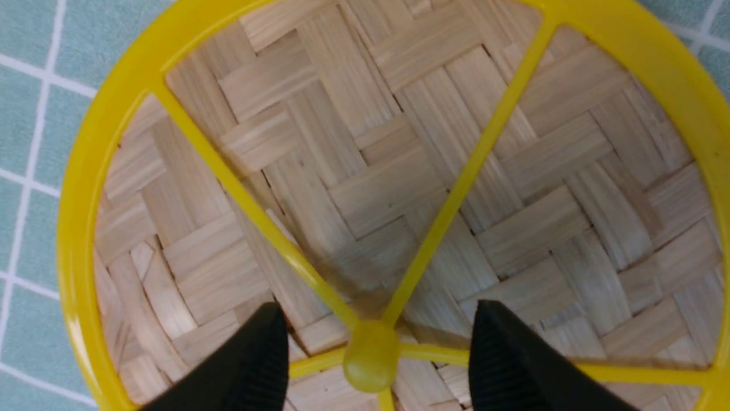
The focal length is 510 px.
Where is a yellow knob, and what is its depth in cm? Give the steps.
Location: (373, 347)
Edges: (345, 352), (397, 360)
Apparent size = √((397 - 345)² + (360 - 352)²) = 53 px
True size ≈ 1.5 cm
Depth = focal length · true size / apparent size = 510 · 1.5 / 53 = 14.4 cm
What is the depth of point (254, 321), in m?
0.105
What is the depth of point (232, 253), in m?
0.152
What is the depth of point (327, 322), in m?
0.152
